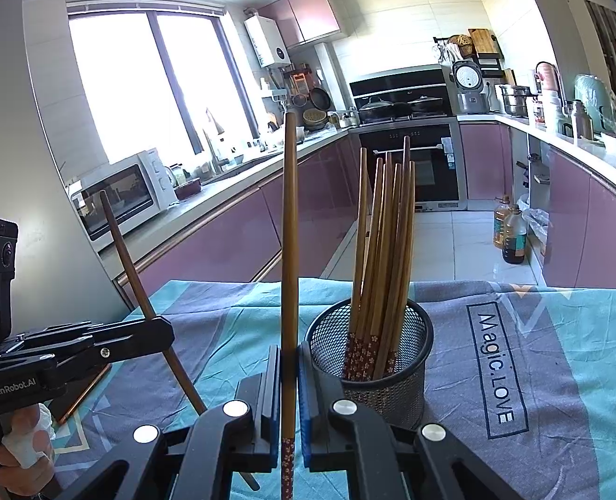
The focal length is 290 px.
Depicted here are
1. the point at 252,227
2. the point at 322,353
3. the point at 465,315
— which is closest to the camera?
the point at 322,353

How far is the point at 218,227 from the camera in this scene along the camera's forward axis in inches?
38.91

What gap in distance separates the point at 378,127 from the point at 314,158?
0.789 m

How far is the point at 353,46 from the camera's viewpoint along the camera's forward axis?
7.275 ft

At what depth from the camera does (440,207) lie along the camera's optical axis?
7.292 ft

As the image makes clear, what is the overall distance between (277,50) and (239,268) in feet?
6.989

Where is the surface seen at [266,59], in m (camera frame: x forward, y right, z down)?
(2.067, -0.315, -1.655)

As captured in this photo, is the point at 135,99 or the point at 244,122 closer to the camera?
the point at 135,99

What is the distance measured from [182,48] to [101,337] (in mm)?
2259

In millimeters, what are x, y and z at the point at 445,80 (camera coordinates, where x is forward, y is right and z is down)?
(1992, 1208, -1508)

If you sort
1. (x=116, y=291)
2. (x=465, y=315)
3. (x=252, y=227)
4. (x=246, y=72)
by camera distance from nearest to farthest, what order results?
(x=465, y=315) < (x=116, y=291) < (x=252, y=227) < (x=246, y=72)

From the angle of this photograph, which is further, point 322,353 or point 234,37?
point 234,37

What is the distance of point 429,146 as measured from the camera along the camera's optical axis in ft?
6.622

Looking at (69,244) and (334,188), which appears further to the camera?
(334,188)

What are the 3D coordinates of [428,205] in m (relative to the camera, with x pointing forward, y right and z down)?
(2.264, 1.011, -0.391)

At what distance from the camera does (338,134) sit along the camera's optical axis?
2059 mm

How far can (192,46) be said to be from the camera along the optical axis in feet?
5.416

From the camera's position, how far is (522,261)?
1.365 meters

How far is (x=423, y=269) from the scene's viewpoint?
1606mm

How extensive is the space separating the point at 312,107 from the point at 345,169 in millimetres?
867

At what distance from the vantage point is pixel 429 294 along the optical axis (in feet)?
1.027

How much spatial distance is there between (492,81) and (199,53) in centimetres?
238.4

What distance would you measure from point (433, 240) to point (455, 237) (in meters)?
0.168
